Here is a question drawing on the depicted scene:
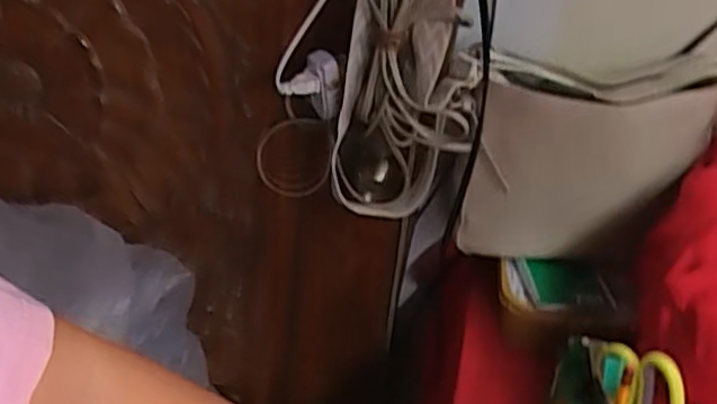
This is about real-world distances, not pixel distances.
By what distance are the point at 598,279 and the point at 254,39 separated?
1.480ft

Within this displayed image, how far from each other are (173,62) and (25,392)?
0.553 m

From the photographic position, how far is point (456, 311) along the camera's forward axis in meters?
0.943

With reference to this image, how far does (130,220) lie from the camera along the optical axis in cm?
93.9

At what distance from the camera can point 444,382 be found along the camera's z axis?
39.40 inches

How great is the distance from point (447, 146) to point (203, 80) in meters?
0.309

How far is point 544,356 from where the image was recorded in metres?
0.793

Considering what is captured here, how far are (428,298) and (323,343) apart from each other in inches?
7.00

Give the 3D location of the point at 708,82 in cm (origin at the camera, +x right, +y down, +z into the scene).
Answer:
(34.0, -11.7, 73.5)

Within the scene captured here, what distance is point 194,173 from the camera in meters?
0.890

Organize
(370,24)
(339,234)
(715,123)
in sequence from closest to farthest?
(370,24) → (715,123) → (339,234)

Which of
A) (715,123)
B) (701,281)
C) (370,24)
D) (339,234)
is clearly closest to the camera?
(701,281)

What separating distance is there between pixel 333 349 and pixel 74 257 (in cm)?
38.8

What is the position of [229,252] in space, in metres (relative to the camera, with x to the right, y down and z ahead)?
(-0.175, 0.068, 0.965)

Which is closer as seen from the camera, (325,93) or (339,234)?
(325,93)

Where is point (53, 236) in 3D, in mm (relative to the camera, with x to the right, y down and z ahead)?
(-363, 42, 837)

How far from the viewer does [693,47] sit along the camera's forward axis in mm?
806

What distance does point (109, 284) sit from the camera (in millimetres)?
817

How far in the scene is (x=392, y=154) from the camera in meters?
0.791

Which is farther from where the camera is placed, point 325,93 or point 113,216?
point 113,216

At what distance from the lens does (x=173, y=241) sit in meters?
0.962

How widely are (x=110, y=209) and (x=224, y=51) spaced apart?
0.901 feet
